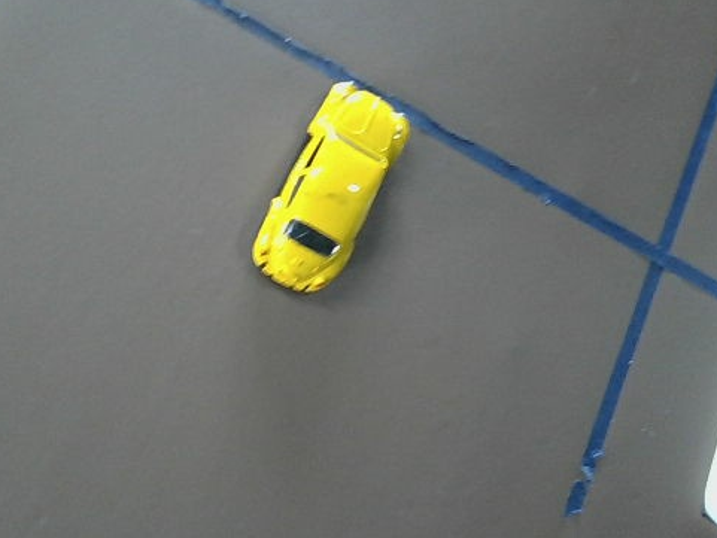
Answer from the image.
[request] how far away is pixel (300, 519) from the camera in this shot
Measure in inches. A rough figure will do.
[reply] 14
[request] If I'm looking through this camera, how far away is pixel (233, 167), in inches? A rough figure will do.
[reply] 14
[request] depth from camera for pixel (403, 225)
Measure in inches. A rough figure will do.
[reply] 15
